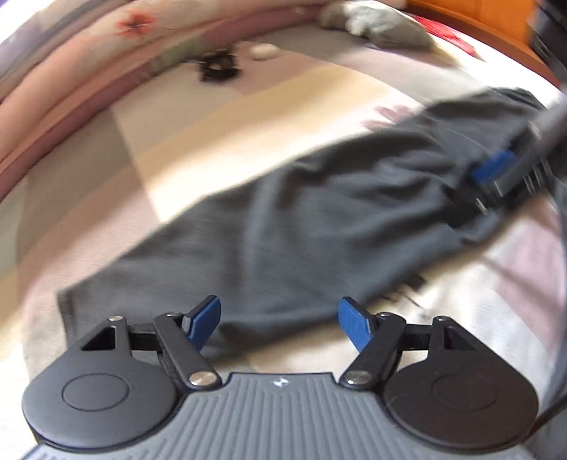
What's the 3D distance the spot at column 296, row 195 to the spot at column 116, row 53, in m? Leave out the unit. 0.454
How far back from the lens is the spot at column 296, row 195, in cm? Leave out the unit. 22.1
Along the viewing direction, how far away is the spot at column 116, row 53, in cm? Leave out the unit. 32.6
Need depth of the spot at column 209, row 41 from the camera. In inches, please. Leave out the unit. 17.8
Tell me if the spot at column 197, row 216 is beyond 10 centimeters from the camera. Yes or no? yes
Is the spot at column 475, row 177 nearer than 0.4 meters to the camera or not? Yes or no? yes
